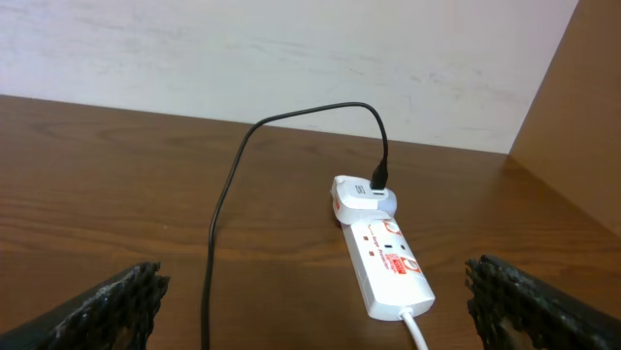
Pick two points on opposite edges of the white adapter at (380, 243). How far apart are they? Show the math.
Physical span: about 16.1 cm
Opposite edges: (359, 178), (408, 326)
Apparent span = sqrt((408 - 359)^2 + (326 - 178)^2) = 156 px
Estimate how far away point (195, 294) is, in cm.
27.2
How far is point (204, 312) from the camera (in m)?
0.258
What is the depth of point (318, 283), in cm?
30.3
